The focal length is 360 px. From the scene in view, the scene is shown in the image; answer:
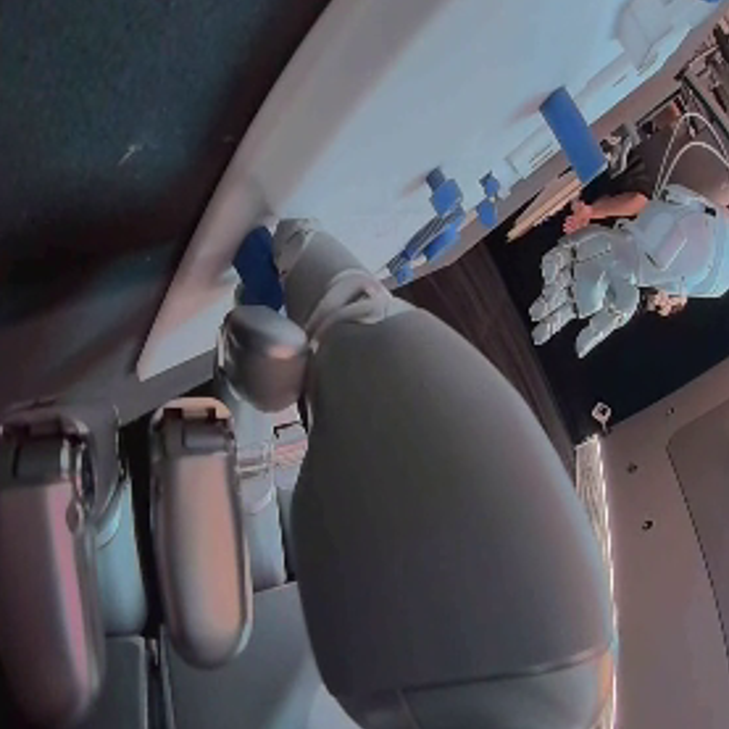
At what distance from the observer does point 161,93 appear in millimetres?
59

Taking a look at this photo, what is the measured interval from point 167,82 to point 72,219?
3.6 cm

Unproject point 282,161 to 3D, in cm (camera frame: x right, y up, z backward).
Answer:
(-2.1, 4.2, -8.5)

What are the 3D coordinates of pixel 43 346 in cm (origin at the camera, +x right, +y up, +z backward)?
(-10.6, 0.5, -8.8)

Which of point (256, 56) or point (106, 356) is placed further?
point (106, 356)

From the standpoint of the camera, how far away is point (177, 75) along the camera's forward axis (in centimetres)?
5.9

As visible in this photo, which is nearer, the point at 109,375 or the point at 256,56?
the point at 256,56

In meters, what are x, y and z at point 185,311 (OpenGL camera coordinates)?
(-0.073, 0.018, -0.133)

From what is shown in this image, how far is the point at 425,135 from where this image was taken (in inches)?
4.23

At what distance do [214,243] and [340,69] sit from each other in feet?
0.202

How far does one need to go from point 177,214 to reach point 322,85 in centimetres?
5.4

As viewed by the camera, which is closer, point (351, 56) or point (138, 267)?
point (351, 56)

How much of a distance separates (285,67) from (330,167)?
24 mm

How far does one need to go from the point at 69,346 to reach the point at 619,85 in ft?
1.249

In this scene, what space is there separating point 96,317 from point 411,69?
0.116 metres

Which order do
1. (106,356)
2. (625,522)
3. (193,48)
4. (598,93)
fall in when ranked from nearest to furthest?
(193,48)
(106,356)
(598,93)
(625,522)

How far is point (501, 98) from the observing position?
11.4 cm

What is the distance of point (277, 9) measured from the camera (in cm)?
6.1

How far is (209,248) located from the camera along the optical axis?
0.350 ft

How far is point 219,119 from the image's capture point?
77mm

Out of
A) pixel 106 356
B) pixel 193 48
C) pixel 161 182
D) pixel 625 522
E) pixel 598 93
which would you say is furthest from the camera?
pixel 625 522

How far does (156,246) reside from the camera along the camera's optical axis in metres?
0.098

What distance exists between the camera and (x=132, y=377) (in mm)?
161
